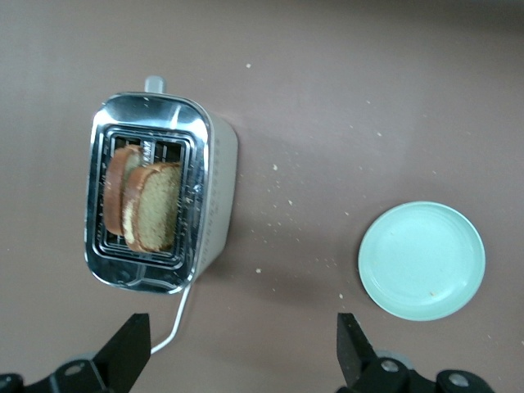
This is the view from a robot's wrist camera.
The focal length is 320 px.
width across the mint-green plate:
19.9 cm
